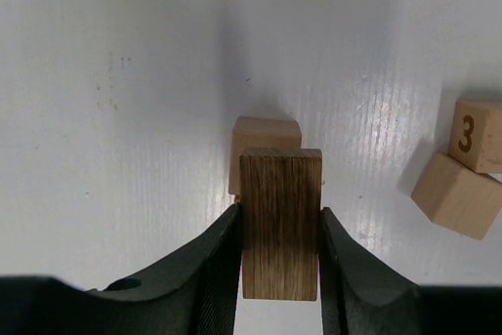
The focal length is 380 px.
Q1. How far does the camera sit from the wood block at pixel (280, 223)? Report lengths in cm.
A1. Seen from the camera, the wood block at pixel (280, 223) lies at a depth of 14.2 centimeters.

